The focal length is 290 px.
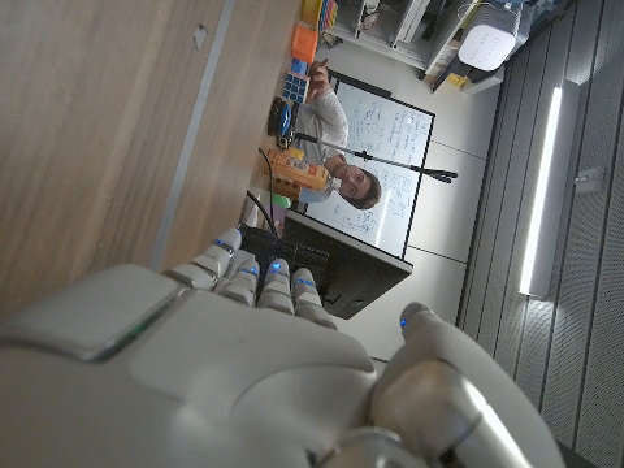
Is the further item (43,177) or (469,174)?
(469,174)

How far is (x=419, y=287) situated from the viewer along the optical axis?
7.063ft

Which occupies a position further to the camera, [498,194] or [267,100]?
[498,194]

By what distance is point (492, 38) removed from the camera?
4.940 feet

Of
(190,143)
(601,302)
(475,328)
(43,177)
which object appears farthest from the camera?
(475,328)

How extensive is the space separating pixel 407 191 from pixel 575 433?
1451 mm

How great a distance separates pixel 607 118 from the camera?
133.5cm

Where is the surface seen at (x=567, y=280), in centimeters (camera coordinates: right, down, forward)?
(133.1, 22.2, 137.8)

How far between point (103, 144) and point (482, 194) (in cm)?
244.6

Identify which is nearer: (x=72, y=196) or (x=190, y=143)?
(x=72, y=196)

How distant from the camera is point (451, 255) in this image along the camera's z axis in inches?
84.92

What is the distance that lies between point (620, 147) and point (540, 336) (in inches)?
37.29

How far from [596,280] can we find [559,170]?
595mm

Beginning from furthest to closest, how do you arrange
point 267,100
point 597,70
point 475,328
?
point 475,328 > point 597,70 > point 267,100

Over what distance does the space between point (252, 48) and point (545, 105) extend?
7.041 feet

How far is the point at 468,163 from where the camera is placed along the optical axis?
6.970 feet

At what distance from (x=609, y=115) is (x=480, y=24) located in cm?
77.7

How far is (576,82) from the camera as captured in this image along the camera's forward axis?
1.549 meters

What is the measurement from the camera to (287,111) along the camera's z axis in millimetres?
701

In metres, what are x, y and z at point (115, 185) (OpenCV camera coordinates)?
(-0.116, -0.027, 0.184)

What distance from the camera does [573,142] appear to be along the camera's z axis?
150.1 centimetres

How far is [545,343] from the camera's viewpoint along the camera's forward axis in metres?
1.416

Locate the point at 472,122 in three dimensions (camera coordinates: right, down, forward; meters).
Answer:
(1.222, -0.778, 2.097)
